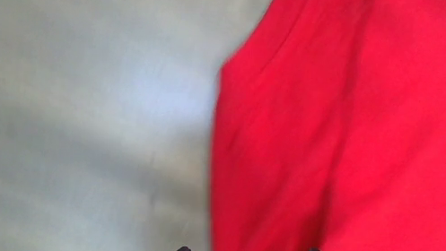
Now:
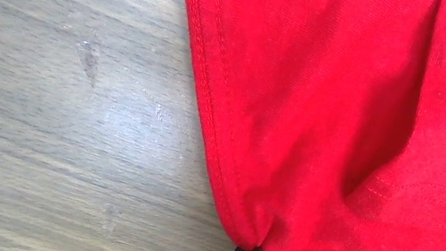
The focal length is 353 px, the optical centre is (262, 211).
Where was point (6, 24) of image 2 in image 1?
[112, 176]
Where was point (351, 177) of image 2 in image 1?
out of view
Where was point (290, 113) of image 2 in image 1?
[262, 227]
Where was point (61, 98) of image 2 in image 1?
[132, 214]
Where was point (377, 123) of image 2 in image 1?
[309, 233]
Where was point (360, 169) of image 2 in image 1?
out of view
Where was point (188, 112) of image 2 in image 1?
[204, 224]
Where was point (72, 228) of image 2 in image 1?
out of view
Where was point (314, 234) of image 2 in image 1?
out of view
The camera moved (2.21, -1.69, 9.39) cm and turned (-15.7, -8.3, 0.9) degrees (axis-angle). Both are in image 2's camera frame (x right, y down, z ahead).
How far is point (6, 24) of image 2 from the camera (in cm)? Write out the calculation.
Match in image 1: (112, 176)
Lens distortion: small
Corrected for the turn = (112, 176) rotated by (15.7, 8.3, -0.9) degrees = (161, 79)
Parallax in x = 161 − 6 = 155 px
Pixels from centre = 161 − 262 = -101 px
Depth = (focal length × move right − pixels from centre × move ahead) ÷ parallax = (353 × 2.21 − (-101) × 9.39) ÷ 155 = (780.13 − (-948.39)) ÷ 155 = 1728.52 ÷ 155 = 11.2 cm
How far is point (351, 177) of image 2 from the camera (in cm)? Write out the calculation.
Match in image 1: out of view, so can't triangulate
Depth ≈ 13.8 cm
